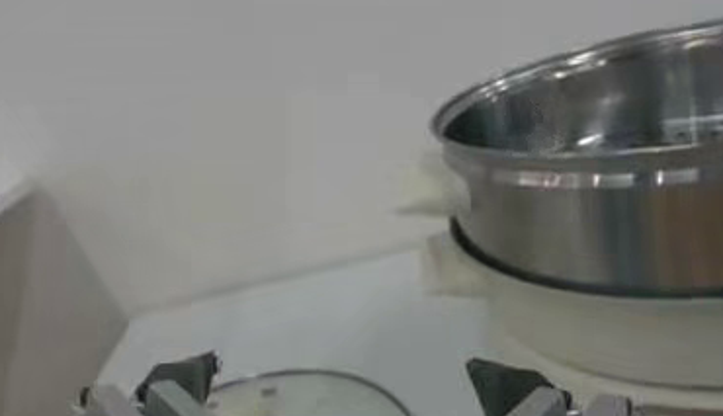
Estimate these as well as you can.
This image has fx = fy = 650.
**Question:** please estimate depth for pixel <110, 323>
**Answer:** The camera is 820 millimetres from pixel <110, 323>.

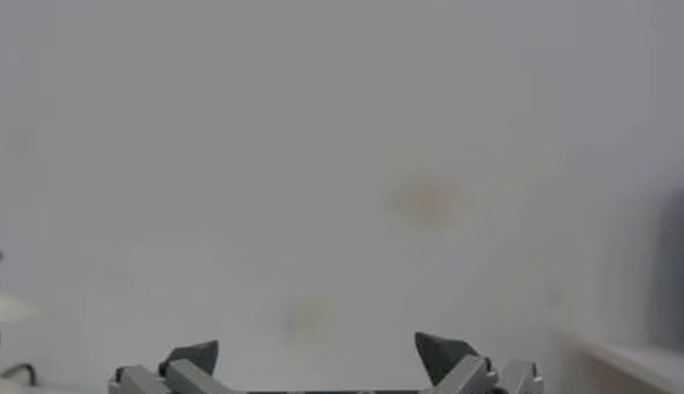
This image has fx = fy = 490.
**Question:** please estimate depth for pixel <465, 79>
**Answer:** The camera is 703 millimetres from pixel <465, 79>.

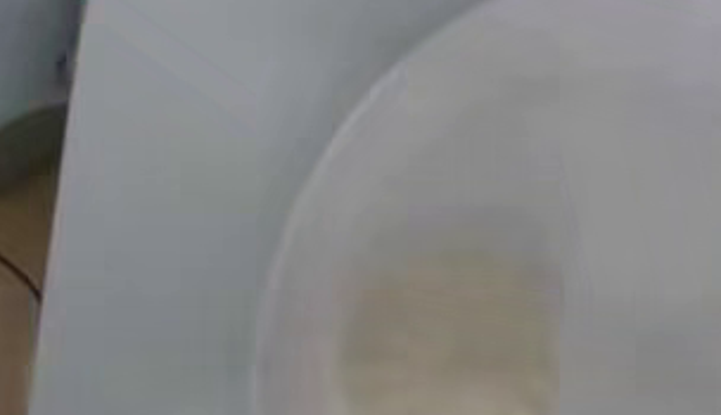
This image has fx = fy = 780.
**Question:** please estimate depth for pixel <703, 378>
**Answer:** The camera is 301 millimetres from pixel <703, 378>.

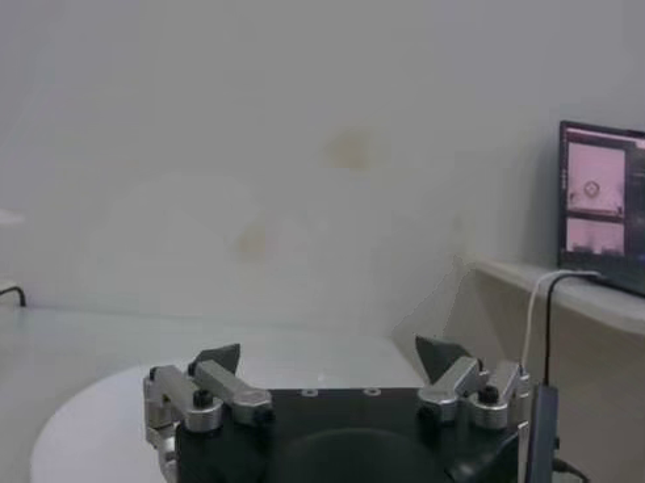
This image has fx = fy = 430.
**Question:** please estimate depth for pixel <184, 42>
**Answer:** The camera is 678 millimetres from pixel <184, 42>.

